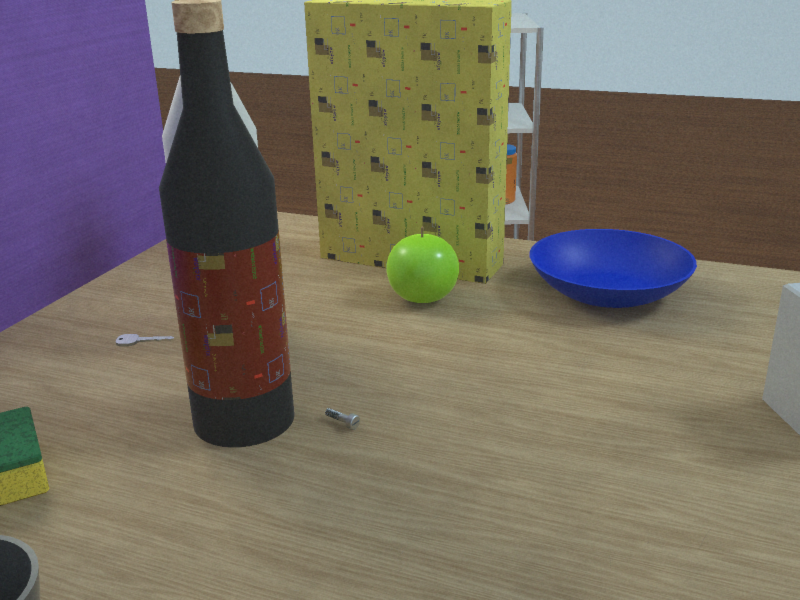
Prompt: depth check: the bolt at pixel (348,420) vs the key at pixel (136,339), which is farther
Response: It's the key.

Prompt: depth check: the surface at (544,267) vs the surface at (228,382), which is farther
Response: It's the surface at (544,267).

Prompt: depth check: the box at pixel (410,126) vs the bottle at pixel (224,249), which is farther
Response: It's the box.

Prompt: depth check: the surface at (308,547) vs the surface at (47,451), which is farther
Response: It's the surface at (47,451).

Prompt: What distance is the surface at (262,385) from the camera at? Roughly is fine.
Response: Maybe 24in.

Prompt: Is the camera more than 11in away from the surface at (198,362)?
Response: Yep

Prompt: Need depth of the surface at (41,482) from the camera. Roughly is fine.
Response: 22in, roughly.

